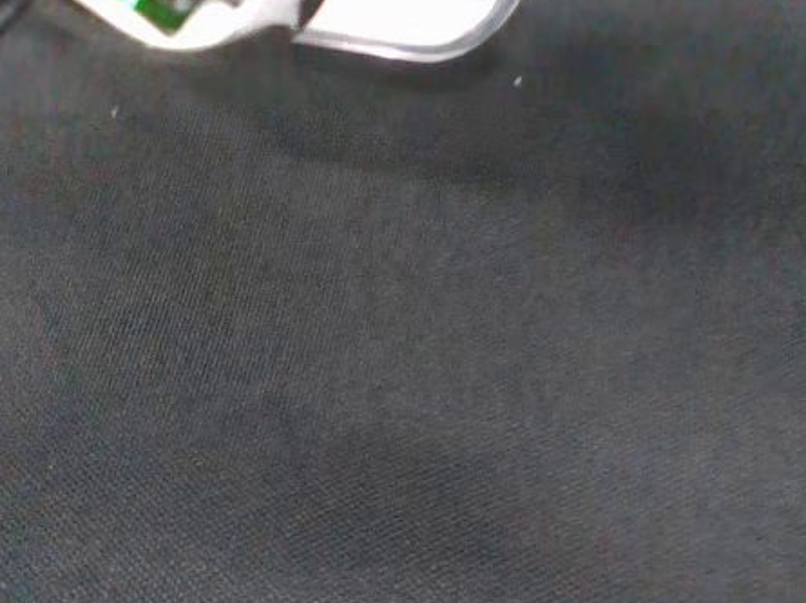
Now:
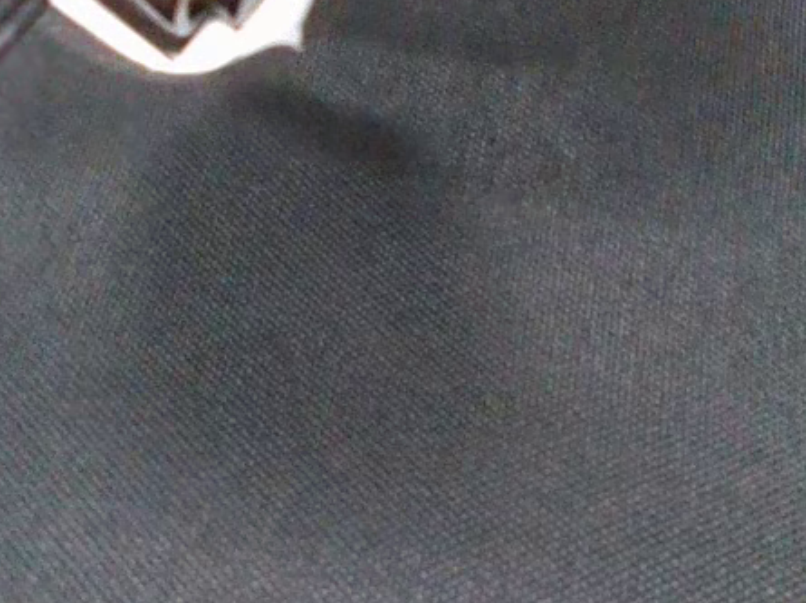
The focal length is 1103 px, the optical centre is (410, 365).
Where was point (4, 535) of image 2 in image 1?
[82, 561]
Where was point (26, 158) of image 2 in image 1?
[87, 266]
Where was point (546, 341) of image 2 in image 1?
[490, 404]
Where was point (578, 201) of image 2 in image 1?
[516, 292]
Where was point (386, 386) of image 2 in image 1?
[368, 442]
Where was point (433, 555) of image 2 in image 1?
[403, 571]
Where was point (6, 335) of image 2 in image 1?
[77, 408]
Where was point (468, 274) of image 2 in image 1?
[430, 352]
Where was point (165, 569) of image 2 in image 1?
[203, 585]
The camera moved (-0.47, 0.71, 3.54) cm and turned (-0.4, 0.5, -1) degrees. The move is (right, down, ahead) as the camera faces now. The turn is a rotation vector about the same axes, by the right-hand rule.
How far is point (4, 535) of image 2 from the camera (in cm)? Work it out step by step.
Same point in image 1: (82, 561)
Lens distortion: small
Without the rotation = (82, 561) rotated by (0.4, -0.5, 1) degrees = (69, 548)
Parallax in x = 69 - 4 = 65 px
Pixels from centre = 69 - 410 = -341 px
Depth = (focal length × move right - pixels from centre × move ahead) / parallax = (1103 × (-0.47) - (-341) × 3.54) / 65 = (-518.41 - (-1207.14)) / 65 = 688.73 / 65 = 10.6 cm
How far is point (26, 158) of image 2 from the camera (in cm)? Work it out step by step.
Same point in image 1: (87, 266)
Lens distortion: small
Without the rotation = (87, 266) rotated by (0.4, -0.5, 1) degrees = (78, 252)
Parallax in y = 252 - 158 = 94 px
Pixels from centre = 252 - 365 = -113 px
Depth = (focal length × move down - pixels from centre × move ahead) / parallax = (1103 × 0.71 - (-113) × 3.54) / 94 = (783.13 - (-400.02)) / 94 = 1183.15 / 94 = 12.6 cm
